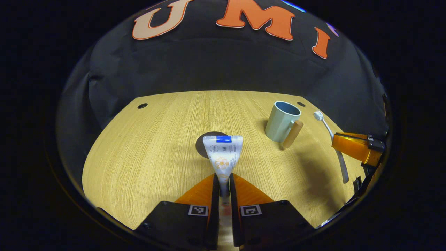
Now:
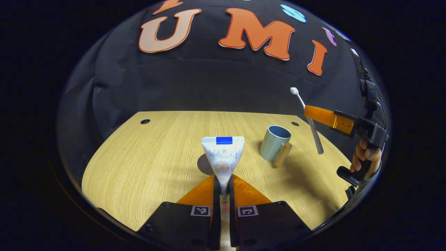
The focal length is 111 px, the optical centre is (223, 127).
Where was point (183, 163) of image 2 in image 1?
[180, 145]
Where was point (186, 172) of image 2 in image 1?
[183, 155]
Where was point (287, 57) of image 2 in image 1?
[290, 38]
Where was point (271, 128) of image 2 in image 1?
[278, 104]
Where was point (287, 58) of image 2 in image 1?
[291, 39]
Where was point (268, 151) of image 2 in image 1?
[275, 131]
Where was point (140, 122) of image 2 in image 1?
[138, 107]
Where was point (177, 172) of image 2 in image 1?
[173, 156]
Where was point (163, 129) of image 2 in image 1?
[160, 112]
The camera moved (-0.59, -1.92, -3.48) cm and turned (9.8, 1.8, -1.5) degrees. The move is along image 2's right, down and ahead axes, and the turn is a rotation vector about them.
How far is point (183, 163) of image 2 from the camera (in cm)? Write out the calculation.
Same point in image 1: (180, 145)
Lens distortion: too large to triangulate
Depth ≈ 26.8 cm
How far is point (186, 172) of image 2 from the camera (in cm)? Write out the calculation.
Same point in image 1: (183, 155)
Lens distortion: too large to triangulate
Depth ≈ 24.3 cm
